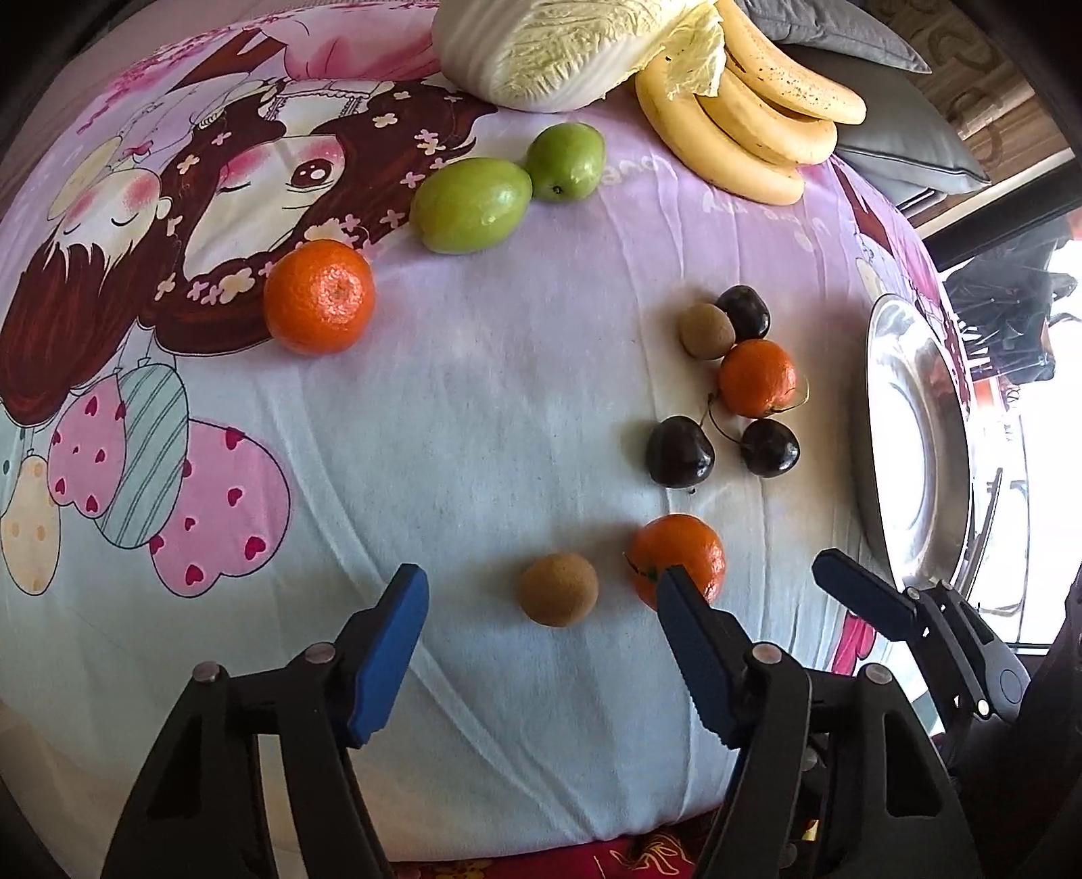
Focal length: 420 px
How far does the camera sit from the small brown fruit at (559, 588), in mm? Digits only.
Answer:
129
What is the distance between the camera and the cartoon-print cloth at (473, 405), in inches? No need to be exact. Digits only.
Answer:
6
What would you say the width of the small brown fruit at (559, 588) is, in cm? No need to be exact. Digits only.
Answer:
3
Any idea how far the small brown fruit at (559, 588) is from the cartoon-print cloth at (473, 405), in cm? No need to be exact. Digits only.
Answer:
7
